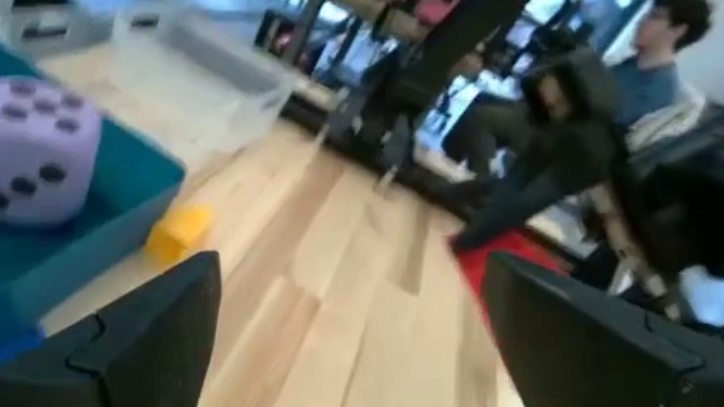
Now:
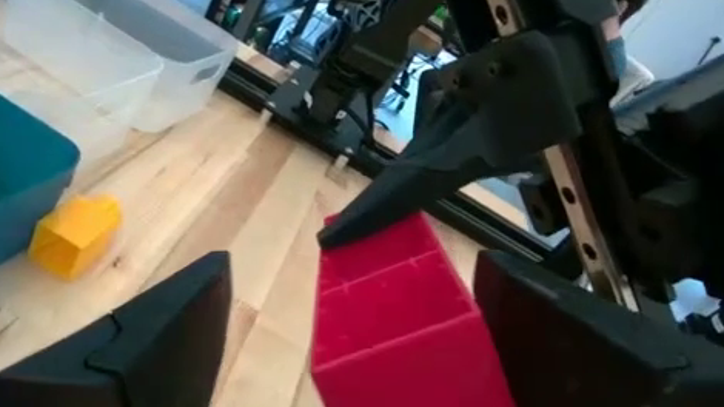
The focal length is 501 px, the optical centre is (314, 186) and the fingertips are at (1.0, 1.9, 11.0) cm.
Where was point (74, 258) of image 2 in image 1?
[179, 253]
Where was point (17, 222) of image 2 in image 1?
[142, 224]
